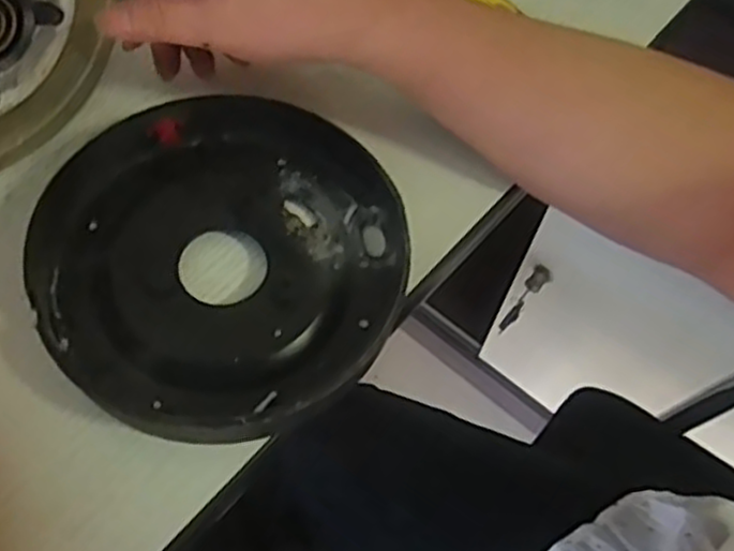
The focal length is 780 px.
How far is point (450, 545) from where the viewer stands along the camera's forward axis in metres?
0.55

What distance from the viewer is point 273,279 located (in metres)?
0.33

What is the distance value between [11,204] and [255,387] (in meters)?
0.15

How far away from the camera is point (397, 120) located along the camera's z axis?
1.266 ft

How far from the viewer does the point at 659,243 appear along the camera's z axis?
375mm

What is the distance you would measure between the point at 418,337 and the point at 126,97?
0.80m

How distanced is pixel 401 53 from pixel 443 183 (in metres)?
0.07

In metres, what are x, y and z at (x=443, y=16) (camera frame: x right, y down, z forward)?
(0.032, -0.108, 0.331)

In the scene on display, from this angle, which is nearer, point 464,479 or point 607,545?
point 607,545

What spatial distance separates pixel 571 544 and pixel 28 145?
395 mm

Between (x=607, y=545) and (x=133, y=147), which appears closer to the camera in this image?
(x=133, y=147)

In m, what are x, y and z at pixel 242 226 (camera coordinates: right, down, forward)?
(-0.055, -0.022, 0.343)

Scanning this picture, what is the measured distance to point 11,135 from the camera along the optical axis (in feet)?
1.17

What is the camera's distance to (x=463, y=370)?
1132mm

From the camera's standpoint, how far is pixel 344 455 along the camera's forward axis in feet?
1.88

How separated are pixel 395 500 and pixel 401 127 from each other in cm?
29.2

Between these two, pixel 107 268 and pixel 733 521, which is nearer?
pixel 107 268

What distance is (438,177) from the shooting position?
1.240ft

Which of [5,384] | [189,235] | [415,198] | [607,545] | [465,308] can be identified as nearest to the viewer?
[5,384]

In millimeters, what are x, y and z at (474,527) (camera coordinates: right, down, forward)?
(74, 175, 545)

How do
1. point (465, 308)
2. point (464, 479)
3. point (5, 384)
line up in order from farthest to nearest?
point (465, 308) → point (464, 479) → point (5, 384)

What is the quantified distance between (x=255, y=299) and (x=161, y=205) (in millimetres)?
62

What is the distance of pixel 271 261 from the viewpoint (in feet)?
1.11
